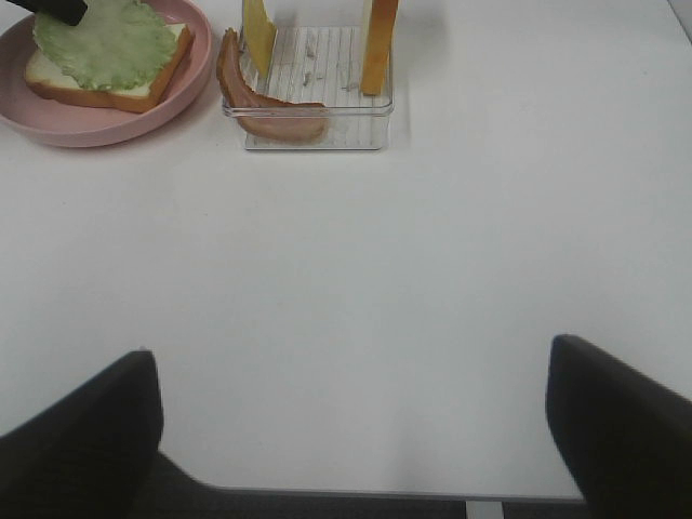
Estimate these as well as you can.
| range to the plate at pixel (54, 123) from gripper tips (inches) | 17.4 |
